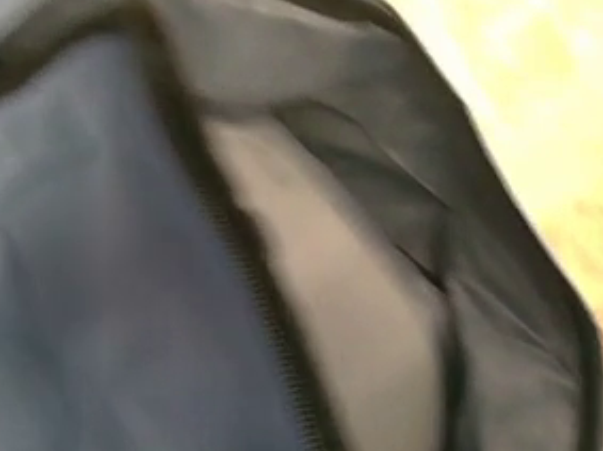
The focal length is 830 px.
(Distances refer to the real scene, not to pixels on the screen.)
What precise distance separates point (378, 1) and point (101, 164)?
0.11 metres

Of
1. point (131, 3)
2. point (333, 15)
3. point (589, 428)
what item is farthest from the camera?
point (589, 428)

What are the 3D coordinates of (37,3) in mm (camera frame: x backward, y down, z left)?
(-273, -73, 86)

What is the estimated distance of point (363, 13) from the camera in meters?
0.32

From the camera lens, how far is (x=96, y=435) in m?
0.28

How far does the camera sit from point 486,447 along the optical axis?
364 millimetres

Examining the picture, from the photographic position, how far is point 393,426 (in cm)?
36.3

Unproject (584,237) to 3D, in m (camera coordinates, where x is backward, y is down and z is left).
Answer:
(-0.493, 0.008, -0.157)

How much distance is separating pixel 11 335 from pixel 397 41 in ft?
0.57

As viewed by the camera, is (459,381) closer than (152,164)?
No

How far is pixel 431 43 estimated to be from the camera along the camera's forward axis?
0.46 metres

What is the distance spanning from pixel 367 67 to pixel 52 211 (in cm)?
13.2

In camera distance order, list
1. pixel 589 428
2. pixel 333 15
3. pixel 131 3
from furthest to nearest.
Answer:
pixel 589 428
pixel 333 15
pixel 131 3

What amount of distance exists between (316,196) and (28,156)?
0.13m

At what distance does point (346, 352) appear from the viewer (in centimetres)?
36.1

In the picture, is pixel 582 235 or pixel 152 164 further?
pixel 582 235

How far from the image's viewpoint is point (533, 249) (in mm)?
358

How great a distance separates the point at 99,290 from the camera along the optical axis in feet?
0.99

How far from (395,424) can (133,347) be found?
126 mm

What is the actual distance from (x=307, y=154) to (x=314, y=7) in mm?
68

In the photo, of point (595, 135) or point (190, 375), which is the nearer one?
point (190, 375)

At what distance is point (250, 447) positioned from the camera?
12.71 inches

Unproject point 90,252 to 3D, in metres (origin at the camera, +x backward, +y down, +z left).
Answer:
(-0.299, 0.010, 0.077)
